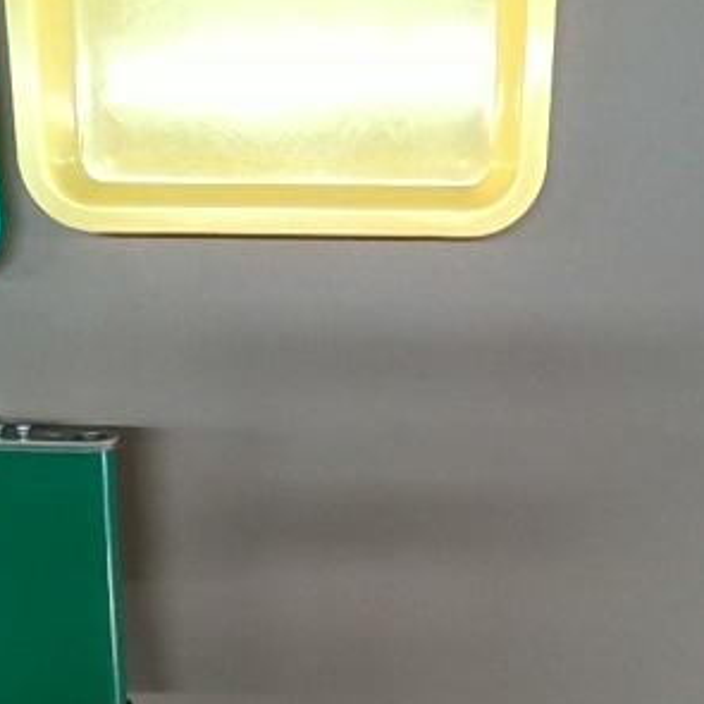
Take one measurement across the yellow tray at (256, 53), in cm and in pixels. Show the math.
True size ≈ 26.3 cm
Opposite edges: (13, 54), (550, 54)
Apparent size = 550 − 13 = 537 px
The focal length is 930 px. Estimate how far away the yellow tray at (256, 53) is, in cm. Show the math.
Distance = focal length × true size ÷ apparent size = 930 × 26.3 ÷ 537 = 45.5 cm
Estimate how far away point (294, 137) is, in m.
0.481
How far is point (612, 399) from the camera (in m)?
0.517
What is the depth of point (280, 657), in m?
0.560
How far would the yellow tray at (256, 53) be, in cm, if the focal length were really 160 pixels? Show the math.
Distance = focal length × true size ÷ apparent size = 160 × 26.3 ÷ 537 = 7.8 cm
